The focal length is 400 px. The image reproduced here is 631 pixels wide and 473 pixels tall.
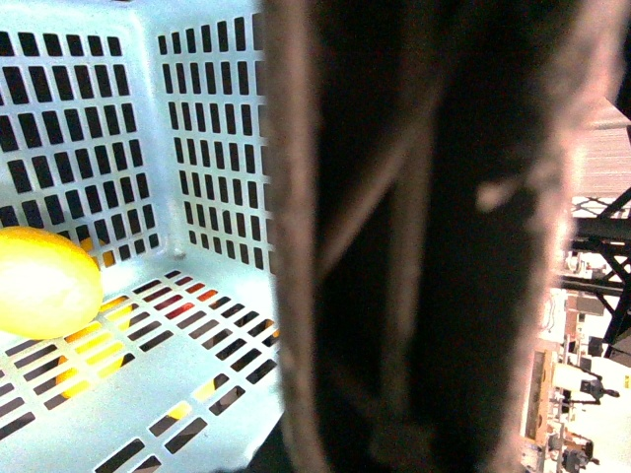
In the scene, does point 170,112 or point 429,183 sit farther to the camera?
point 170,112

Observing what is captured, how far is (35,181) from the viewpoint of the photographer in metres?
0.263

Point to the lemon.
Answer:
(44,283)

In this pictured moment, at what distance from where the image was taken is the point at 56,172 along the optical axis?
10.67 inches

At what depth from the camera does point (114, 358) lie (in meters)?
0.258

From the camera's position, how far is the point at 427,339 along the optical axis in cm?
8.9

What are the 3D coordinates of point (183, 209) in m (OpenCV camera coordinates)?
(-0.115, -0.029, 0.344)

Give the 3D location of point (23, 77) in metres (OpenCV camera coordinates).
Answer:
(-0.182, -0.103, 0.243)

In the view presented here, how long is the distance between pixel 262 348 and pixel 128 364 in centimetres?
8.7

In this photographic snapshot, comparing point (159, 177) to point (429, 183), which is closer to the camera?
point (429, 183)

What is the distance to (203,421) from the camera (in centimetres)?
21.9

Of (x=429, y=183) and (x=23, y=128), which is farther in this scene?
(x=23, y=128)

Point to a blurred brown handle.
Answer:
(414, 236)

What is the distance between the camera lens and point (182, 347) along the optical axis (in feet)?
0.885

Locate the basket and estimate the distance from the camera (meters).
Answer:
(212, 138), 0.294 meters

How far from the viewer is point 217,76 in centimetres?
27.1

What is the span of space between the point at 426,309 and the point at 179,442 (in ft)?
0.589

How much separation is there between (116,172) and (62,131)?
48mm

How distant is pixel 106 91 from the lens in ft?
0.939

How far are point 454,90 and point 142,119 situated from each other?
0.295m
